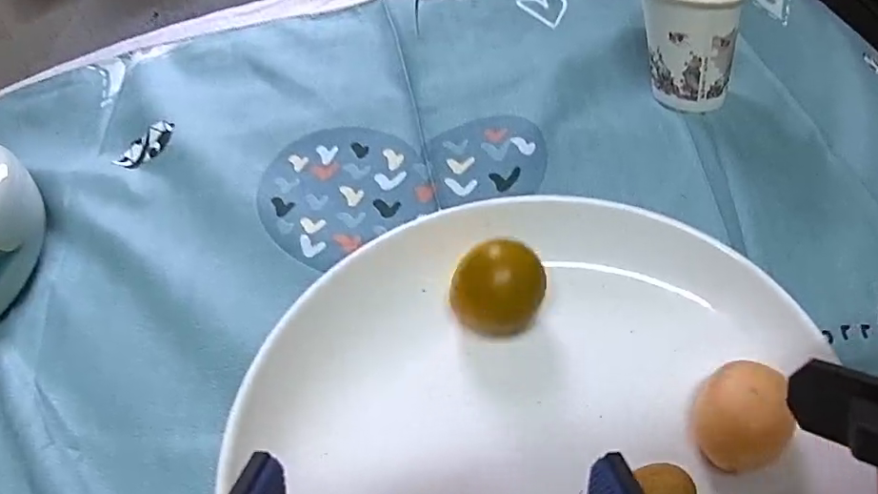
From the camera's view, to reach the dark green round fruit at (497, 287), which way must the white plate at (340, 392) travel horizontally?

Right

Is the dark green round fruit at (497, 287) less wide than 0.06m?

Yes

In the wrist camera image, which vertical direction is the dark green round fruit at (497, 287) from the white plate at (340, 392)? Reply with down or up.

Up

